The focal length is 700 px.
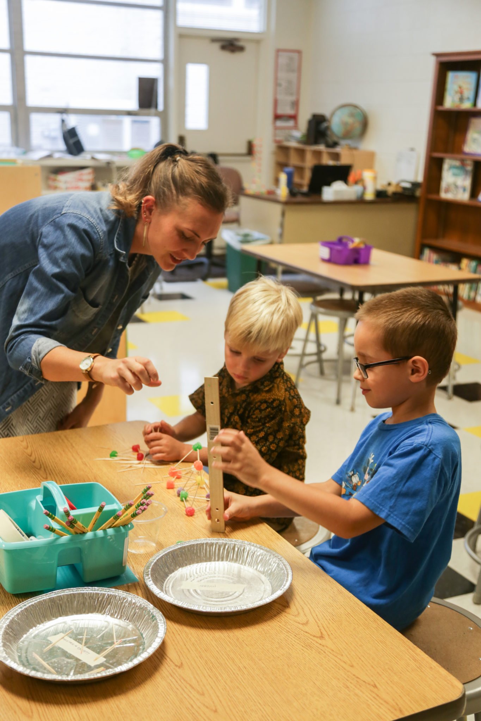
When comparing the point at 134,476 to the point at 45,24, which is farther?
the point at 45,24

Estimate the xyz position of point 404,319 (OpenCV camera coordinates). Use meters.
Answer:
(0.29, -0.07, 1.24)

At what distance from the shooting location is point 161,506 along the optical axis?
3.91ft

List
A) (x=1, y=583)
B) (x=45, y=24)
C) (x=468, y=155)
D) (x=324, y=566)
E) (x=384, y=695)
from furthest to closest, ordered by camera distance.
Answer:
(x=45, y=24) > (x=468, y=155) > (x=324, y=566) > (x=1, y=583) > (x=384, y=695)

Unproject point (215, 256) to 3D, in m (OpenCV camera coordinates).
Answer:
(-0.31, -1.26, 8.41)

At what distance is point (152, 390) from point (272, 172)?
5.15 meters

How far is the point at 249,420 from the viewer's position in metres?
1.61

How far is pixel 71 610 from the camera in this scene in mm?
1010

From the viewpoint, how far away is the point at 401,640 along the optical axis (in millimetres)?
980

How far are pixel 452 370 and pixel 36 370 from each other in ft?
10.7

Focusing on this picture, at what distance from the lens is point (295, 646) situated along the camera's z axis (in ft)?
3.13

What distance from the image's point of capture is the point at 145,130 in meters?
8.00

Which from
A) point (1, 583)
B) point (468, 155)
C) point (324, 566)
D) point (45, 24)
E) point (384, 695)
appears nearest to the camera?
point (384, 695)

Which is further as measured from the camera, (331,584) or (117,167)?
(117,167)

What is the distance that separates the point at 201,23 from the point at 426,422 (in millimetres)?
7620

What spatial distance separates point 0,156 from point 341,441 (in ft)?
15.5

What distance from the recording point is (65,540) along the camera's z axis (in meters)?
1.05

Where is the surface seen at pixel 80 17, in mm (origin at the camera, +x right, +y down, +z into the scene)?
(-1686, -3618, 7340)

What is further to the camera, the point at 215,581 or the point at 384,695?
the point at 215,581

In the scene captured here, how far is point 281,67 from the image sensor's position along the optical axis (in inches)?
324

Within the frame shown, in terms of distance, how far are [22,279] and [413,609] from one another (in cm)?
108

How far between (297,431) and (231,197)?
0.57 m

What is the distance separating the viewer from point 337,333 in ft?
18.5
